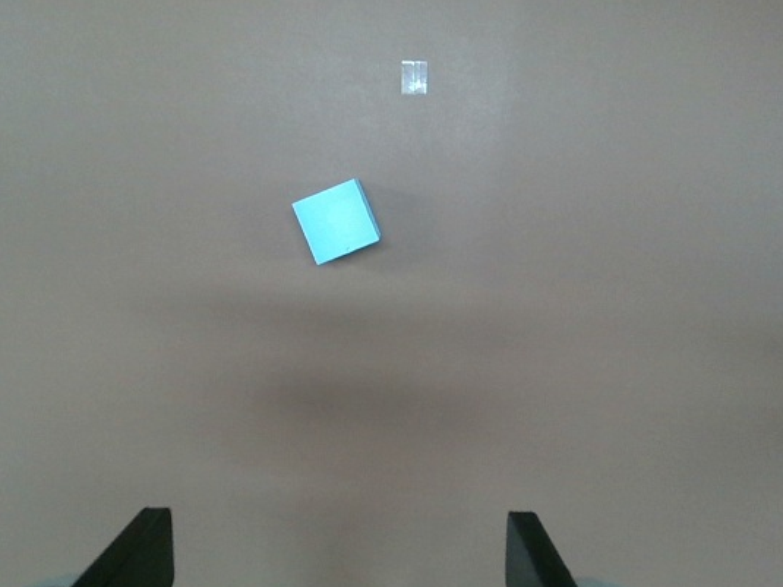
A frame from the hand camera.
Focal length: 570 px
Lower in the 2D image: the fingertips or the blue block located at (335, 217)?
The fingertips are lower in the 2D image.
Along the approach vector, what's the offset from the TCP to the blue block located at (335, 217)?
Depth-wise, along the approach, the blue block located at (335, 217) lies in front of the fingers by 36.7cm.
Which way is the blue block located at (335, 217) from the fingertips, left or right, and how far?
The side offset from the fingertips to the blue block located at (335, 217) works out to 2.9cm to the left.
